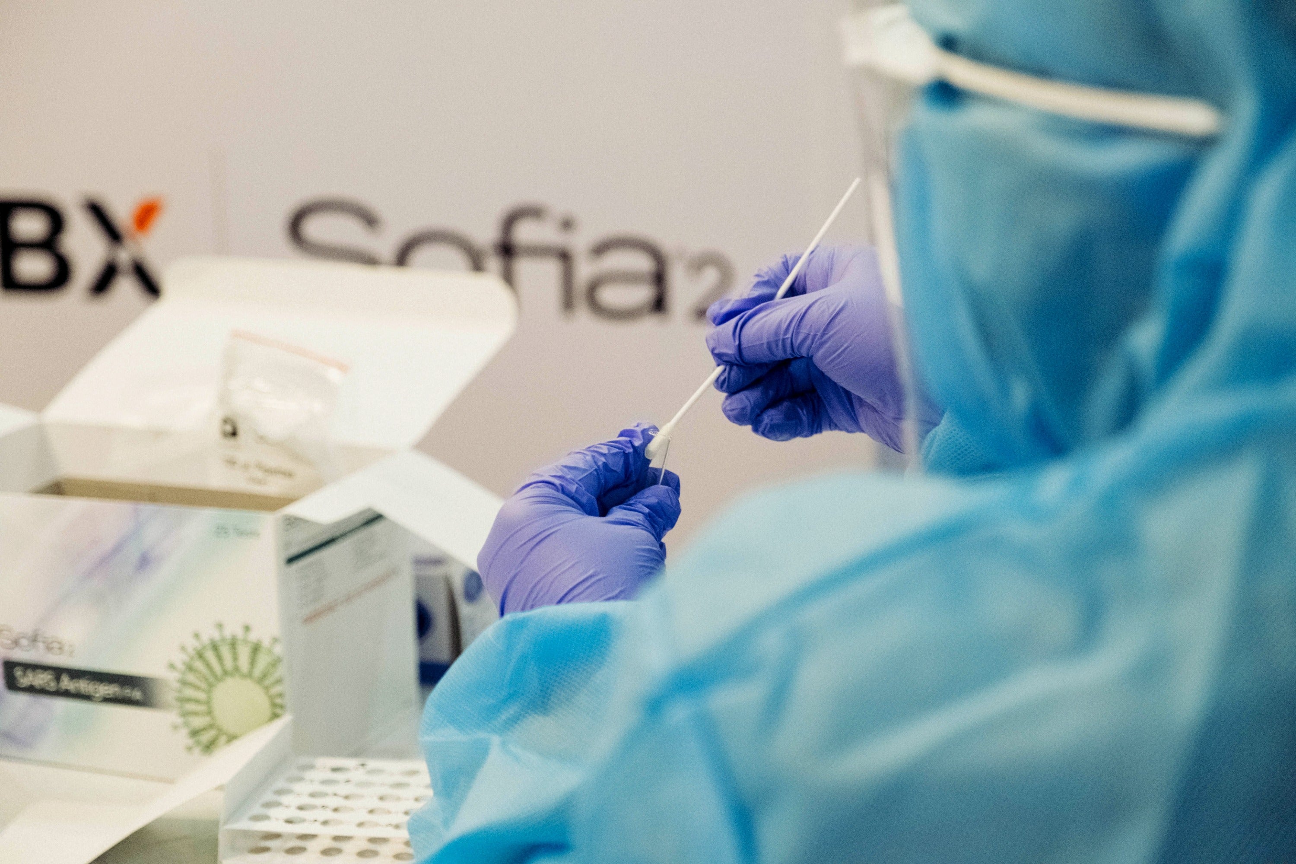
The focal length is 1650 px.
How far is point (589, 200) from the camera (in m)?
0.989
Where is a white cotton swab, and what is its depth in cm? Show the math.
Position in the image: (668, 429)
Edge pixels: (649, 460), (857, 178)
Span in the image = sqrt((857 - 649)^2 + (460 - 178)^2) = 350 px
True span ≈ 14.0 cm
Distance from the camera = focal length * true span / span in the image = 1650 * 14.0 / 350 = 66.0 cm
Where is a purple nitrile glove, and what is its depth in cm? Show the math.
Position in the image: (813, 353)
Edge pixels: (719, 301), (932, 425)
Span in the image = sqrt((932 - 719)^2 + (425 - 301)^2) = 246 px
True span ≈ 10.2 cm
Distance from the camera = focal length * true span / span in the image = 1650 * 10.2 / 246 = 68.4 cm
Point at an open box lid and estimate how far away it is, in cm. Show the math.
Position in the image: (312, 315)
Edge pixels: (56, 397), (515, 319)
Span in the image = sqrt((515 - 56)^2 + (397 - 319)^2) = 466 px
True span ≈ 21.1 cm
Distance from the camera = focal length * true span / span in the image = 1650 * 21.1 / 466 = 74.7 cm
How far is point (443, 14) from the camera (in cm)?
96.9
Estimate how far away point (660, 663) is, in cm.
38.2
